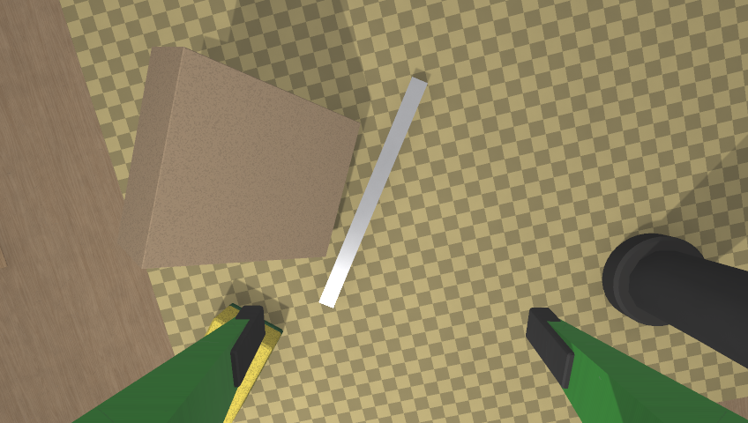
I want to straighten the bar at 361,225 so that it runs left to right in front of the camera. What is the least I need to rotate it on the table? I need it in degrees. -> 67
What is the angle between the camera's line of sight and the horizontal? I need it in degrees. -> 83
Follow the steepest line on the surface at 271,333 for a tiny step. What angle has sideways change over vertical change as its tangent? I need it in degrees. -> 1
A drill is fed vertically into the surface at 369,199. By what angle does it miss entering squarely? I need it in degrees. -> 0
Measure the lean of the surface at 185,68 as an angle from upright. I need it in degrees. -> 37
